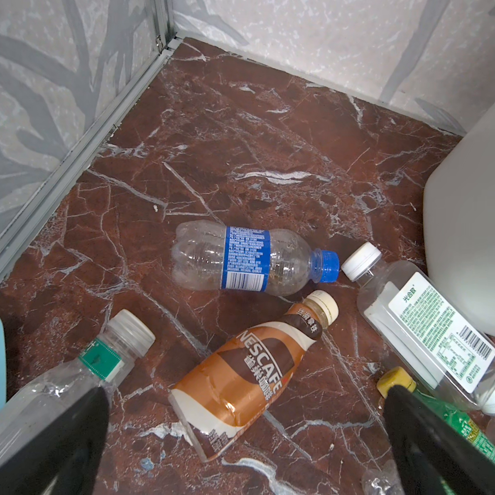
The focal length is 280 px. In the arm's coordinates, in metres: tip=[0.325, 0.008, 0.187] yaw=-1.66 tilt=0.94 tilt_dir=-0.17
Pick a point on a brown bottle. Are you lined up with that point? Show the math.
Brown bottle: at (227, 392)
Spot straight below the gripper: (224, 402)
Offset right in the picture ≈ 0.001 m
Offset up in the picture ≈ 0.006 m
Picture right, in the arm's axes = (cos(yaw), sin(yaw)) = (cos(-1.66), sin(-1.66)) = (-0.089, -0.996)
Picture up, in the arm's axes = (-sin(yaw), cos(yaw)) = (0.996, -0.089)
Move = offset right · picture right + offset up · picture up = 0.001 · (-0.089, -0.996) + 0.006 · (0.996, -0.089) = (0.006, -0.002) m
New position = tip + move = (0.325, 0.008) + (0.006, -0.002) = (0.331, 0.006) m
Length of the move = √(0.006² + (-0.002)²) = 0.006 m
Lined up (within 0.02 m)? 0.006 < 0.02, so yes
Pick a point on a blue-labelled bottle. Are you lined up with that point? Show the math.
Blue-labelled bottle: at (221, 257)
Spot straight below the gripper: (224, 402)
Offset right in the picture ≈ -0.005 m
Offset up in the picture ≈ 0.106 m
Picture right, in the arm's axes = (cos(yaw), sin(yaw)) = (cos(-1.66), sin(-1.66)) = (-0.089, -0.996)
Picture up, in the arm's axes = (-sin(yaw), cos(yaw)) = (0.996, -0.089)
Move = offset right · picture right + offset up · picture up = -0.005 · (-0.089, -0.996) + 0.106 · (0.996, -0.089) = (0.106, -0.004) m
New position = tip + move = (0.325, 0.008) + (0.106, -0.004) = (0.431, 0.004) m
Length of the move = √(0.106² + (-0.004)²) = 0.106 m
Lined up (within 0.02 m)? 0.106 ≥ 0.02, so no
